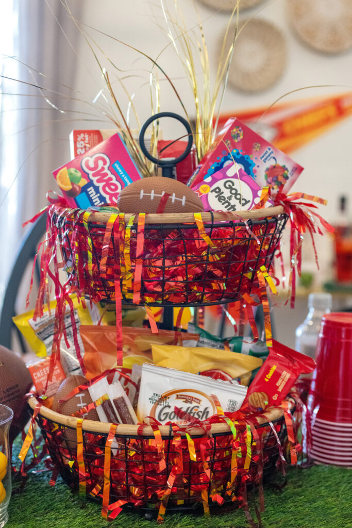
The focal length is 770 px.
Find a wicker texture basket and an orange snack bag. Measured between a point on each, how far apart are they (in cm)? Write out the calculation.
Wicker texture basket: at (177, 458), depth: about 95.3 cm
Orange snack bag: at (130, 346), depth: about 109.6 cm
Gap across the image: about 14.0 cm
Depth gap = 109.6 - 95.3 = 14.3 cm
Distance = sqrt(gap across the image^2 + depth gap^2) = sqrt(14.0^2 + 14.3^2) = 20.0 cm
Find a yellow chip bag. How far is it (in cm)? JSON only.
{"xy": [205, 361], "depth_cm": 107.3}
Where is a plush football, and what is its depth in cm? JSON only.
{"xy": [155, 193], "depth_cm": 96.3}
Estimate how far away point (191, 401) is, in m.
0.997
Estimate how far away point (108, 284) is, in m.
0.975
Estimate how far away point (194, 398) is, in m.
0.998
